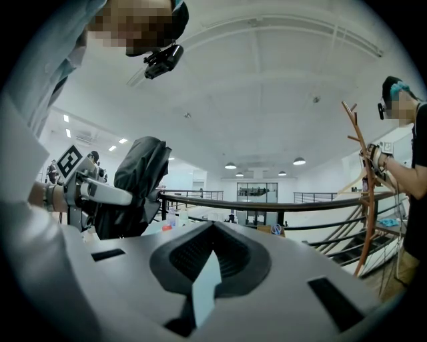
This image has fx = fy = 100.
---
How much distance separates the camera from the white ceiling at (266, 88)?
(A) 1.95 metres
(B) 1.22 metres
A
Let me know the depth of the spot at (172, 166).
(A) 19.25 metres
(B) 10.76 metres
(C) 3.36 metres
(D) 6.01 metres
D
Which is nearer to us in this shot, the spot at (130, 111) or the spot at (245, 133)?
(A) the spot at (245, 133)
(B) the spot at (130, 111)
B
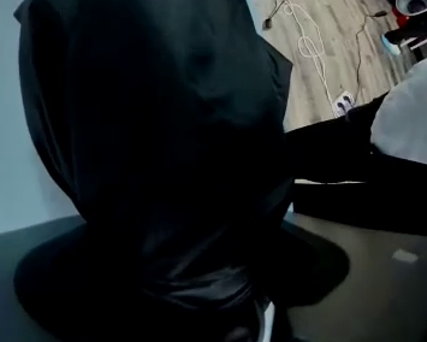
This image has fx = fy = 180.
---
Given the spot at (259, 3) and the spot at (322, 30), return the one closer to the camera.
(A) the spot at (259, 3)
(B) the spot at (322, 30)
A
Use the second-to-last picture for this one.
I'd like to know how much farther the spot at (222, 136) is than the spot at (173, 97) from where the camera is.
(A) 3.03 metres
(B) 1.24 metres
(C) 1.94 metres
C
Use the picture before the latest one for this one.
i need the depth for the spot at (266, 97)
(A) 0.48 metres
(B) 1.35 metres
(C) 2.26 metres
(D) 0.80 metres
C
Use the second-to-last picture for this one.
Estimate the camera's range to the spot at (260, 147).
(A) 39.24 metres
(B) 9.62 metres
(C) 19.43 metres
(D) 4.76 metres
D
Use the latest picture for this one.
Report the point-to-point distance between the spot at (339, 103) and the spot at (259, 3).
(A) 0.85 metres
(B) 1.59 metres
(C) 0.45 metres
A
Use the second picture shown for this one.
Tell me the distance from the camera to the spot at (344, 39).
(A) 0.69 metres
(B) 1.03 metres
B
